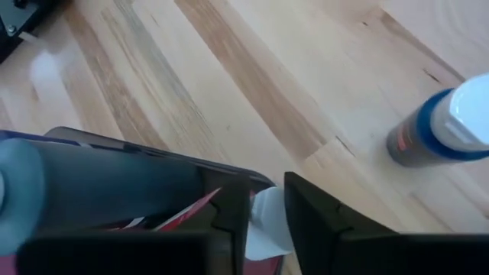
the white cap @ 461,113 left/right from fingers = 0.07 m right
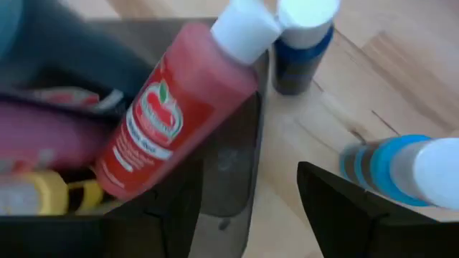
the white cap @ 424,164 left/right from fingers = 0.06 m right
